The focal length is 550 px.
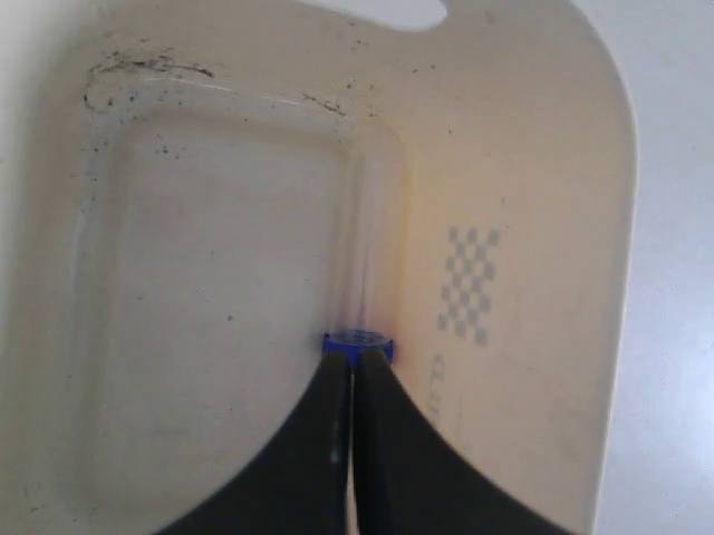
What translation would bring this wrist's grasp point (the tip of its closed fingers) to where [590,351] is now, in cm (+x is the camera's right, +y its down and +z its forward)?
(7.1, 0.0, 4.5)

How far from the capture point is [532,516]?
0.205 ft

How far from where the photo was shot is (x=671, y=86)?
34.8cm

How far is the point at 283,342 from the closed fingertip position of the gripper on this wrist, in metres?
0.147

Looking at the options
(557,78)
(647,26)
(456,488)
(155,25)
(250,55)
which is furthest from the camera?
(647,26)

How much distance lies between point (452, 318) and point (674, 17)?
0.261 meters

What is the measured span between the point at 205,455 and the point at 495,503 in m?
0.219

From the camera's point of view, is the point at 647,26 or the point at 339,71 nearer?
the point at 339,71

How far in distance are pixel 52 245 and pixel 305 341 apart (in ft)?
0.380

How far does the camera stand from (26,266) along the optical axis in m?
0.199

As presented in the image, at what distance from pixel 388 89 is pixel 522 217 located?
0.277 feet

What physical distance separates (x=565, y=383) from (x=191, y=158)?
0.175m

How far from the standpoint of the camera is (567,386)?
0.171m

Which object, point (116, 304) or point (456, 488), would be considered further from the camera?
point (116, 304)

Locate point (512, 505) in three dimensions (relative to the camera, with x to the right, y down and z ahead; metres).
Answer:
(0.018, 0.031, 0.065)

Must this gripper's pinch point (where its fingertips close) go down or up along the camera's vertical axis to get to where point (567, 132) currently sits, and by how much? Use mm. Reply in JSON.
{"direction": "up", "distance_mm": 67}

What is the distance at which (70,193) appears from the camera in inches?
8.79

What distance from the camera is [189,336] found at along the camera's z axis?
0.248m

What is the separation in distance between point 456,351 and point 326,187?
0.324 ft

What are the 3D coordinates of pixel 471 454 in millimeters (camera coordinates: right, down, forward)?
(44, 79, 208)

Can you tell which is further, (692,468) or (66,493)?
(692,468)

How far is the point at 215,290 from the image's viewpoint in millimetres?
250

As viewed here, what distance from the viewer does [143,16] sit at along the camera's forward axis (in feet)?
0.593

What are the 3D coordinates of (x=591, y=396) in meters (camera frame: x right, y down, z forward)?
(0.070, 0.045, 0.163)

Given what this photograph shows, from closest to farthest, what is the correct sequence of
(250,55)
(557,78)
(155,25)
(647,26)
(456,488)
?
(456,488)
(557,78)
(155,25)
(250,55)
(647,26)

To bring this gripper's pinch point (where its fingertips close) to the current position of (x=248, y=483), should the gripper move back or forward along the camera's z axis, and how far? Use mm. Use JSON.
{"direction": "back", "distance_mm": 51}

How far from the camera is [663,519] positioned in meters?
0.375
